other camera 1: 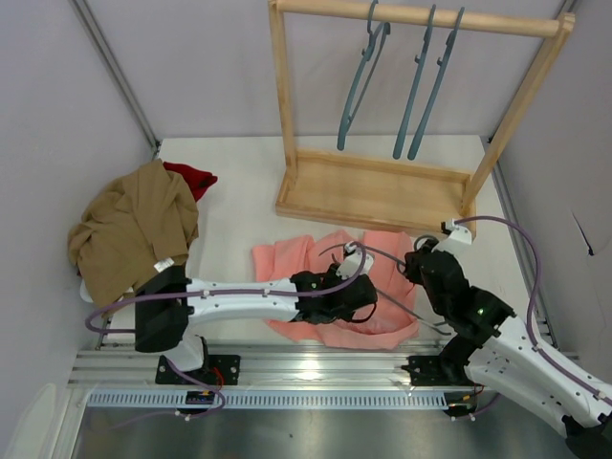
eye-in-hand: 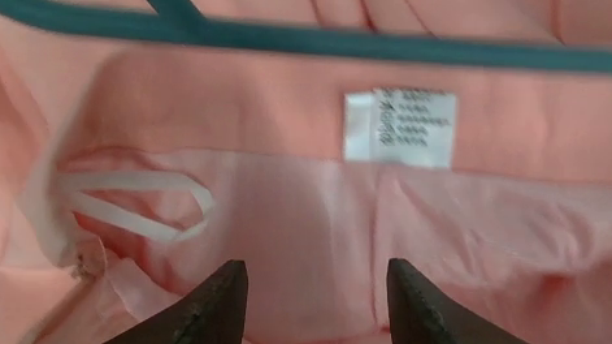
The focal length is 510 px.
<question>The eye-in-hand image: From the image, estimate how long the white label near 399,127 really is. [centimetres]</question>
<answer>close to 4.5 cm</answer>
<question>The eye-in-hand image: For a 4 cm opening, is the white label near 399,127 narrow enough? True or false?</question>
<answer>true</answer>
